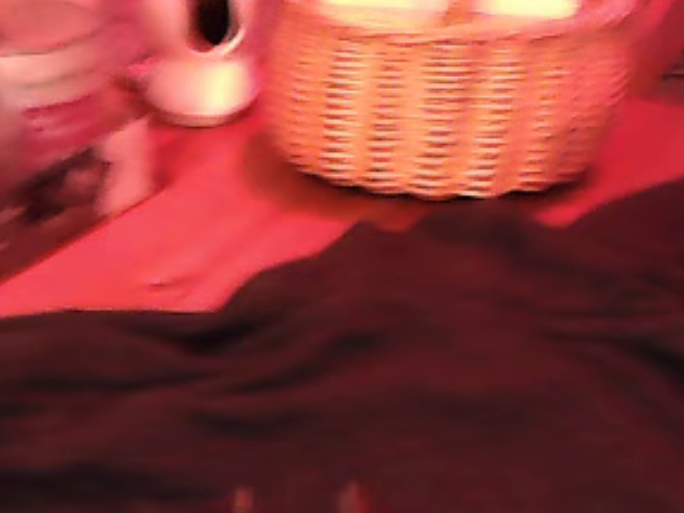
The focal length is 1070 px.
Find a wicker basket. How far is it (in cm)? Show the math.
Position in the image: (477, 103)
Edge pixels: (268, 74), (628, 77)
Apparent size = √((628 - 268)² + (77 - 74)²) = 360 px
Actual size ≈ 21.8 cm
Distance from the camera = focal length · actual size / apparent size = 1070 · 21.8 / 360 = 64.8 cm
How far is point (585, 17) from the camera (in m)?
0.615
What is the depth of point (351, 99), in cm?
63.4
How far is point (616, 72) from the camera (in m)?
0.643
